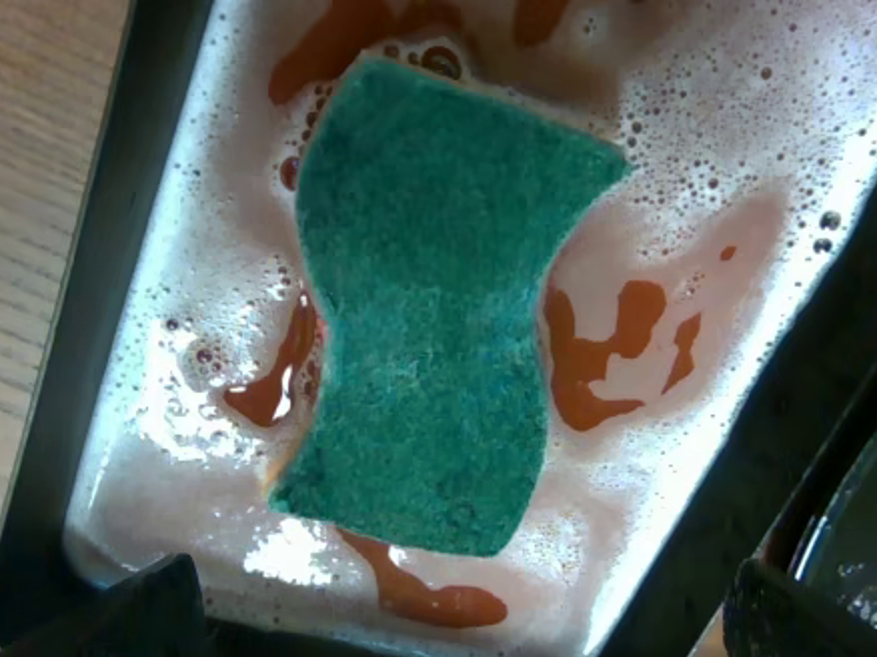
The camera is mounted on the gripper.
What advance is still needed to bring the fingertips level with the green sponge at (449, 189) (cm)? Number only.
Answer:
7.9
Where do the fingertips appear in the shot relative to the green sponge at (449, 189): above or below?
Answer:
below
